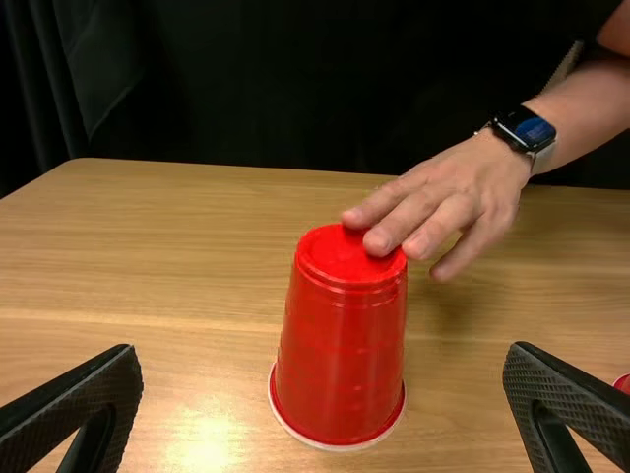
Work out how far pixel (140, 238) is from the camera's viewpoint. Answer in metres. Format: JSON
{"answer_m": 0.417}
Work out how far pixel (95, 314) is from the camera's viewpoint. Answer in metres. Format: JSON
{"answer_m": 0.316}
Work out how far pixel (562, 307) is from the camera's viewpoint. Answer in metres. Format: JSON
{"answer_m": 0.356}
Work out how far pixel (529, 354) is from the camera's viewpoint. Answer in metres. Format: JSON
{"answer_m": 0.075}
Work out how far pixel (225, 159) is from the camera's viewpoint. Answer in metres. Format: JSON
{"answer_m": 0.681}
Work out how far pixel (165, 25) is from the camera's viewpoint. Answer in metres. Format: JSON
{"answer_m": 0.581}
